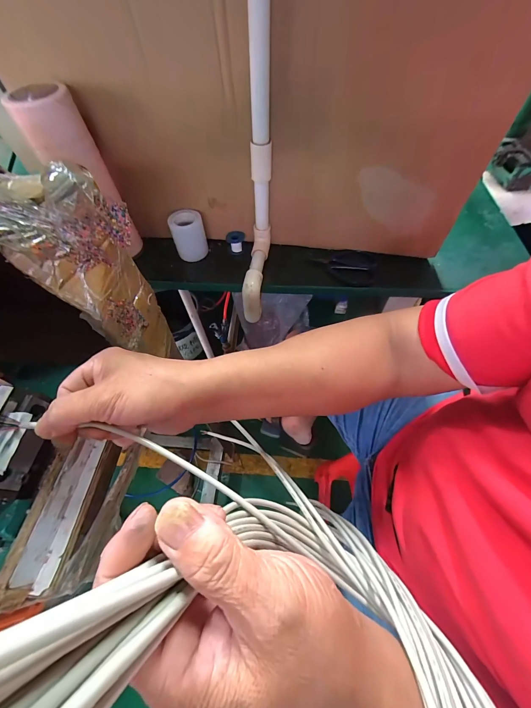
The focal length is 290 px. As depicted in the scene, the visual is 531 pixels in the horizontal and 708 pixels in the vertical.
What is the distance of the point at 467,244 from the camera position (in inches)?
18.39

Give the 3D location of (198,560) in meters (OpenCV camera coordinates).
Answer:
(-0.027, 0.084, 0.116)

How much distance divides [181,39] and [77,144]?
0.156m

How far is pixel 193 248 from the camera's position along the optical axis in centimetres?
44.5

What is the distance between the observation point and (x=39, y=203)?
224mm

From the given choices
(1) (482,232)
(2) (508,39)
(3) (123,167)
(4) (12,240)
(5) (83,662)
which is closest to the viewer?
(5) (83,662)

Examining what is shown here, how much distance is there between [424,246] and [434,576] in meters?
0.416

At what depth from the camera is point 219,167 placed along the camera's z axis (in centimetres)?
37.9

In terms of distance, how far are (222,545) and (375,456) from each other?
15.24 inches

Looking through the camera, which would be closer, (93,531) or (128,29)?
(93,531)

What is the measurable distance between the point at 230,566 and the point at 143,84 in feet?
1.505

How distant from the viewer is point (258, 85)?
0.301m

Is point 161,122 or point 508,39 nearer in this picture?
point 508,39

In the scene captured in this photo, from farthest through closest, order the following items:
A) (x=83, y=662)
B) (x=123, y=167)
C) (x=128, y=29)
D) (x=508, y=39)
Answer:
(x=123, y=167), (x=128, y=29), (x=508, y=39), (x=83, y=662)

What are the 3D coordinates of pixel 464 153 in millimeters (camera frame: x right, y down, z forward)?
(230, -231, 329)

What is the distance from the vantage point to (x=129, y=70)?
318mm

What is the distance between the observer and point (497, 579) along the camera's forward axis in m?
0.209

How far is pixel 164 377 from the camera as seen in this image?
0.218 meters

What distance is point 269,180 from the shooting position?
1.218 feet

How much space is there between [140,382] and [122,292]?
13.7cm

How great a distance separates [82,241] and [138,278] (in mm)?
77

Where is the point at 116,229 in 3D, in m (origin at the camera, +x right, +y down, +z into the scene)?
(-0.139, -0.116, 0.266)

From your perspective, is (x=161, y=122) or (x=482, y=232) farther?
(x=482, y=232)
